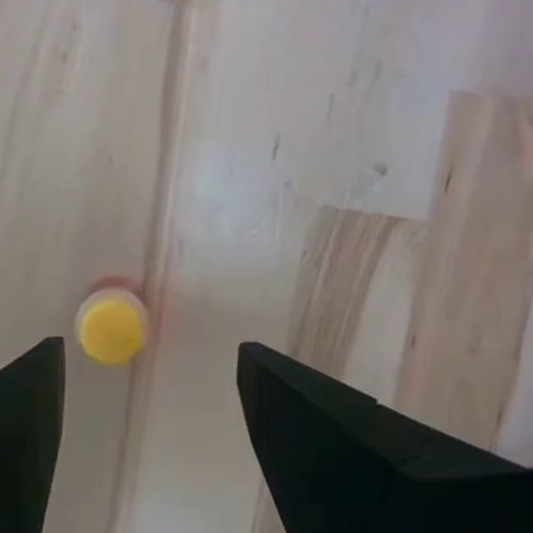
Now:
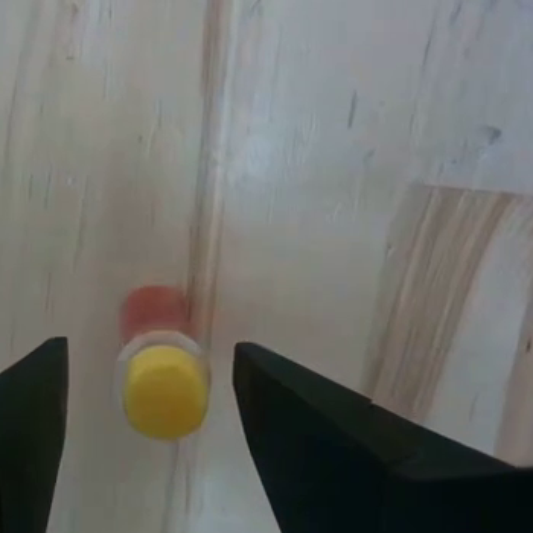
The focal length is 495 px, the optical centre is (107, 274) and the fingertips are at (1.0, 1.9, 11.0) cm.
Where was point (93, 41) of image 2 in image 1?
[78, 82]
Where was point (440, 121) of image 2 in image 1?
[343, 158]
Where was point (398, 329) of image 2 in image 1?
[311, 323]
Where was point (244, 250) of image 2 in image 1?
[189, 252]
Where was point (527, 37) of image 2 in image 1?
[405, 99]
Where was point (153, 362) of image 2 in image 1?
[104, 307]
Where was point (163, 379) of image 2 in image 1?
[112, 319]
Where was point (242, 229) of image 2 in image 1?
[188, 234]
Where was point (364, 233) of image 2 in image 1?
[285, 243]
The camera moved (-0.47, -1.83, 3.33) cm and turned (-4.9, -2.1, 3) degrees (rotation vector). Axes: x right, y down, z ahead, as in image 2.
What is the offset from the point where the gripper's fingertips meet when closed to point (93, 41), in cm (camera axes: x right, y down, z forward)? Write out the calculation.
Same point in image 1: (78, 82)
Lens distortion: small, but the point shifts too little to triangulate reliably
Depth by eye ≈ 14.0 cm
Right of the camera = (x - centre x) × depth / focal length = (93 - 107) × 14.0 / 495 = -0.4 cm
Down from the camera = (y - centre y) × depth / focal length = (41 - 274) × 14.0 / 495 = -6.6 cm
Offset = (right, down, depth) - fingertips = (-0.4, -6.6, 14.0) - (1.0, 1.9, 11.0) = (-1.4, -8.5, 3.0) cm
Between the fingers? no
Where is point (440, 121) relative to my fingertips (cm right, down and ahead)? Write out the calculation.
Same point in image 1: (343, 158)
Lens distortion: small
Corrected for the turn = (343, 158) rotated by (4.9, 2.1, -3) degrees = (364, 96)
Parallax in x = 364 - 440 = -76 px
Pixels from centre = 364 - 107 = 257 px
Depth = (focal length × move right - pixels from centre × move ahead) / parallax = (495 × (-0.47) - 257 × 3.33) / (-76) = (-232.65 - 855.81) / (-76) = -1088.46 / (-76) = 14.3 cm
Right of the camera ≈ 9.8 cm
Down from the camera ≈ -4.5 cm
Offset = (right, down, depth) - fingertips = (9.8, -4.5, 14.3) - (1.0, 1.9, 11.0) = (8.8, -6.4, 3.3) cm
Between the fingers? no
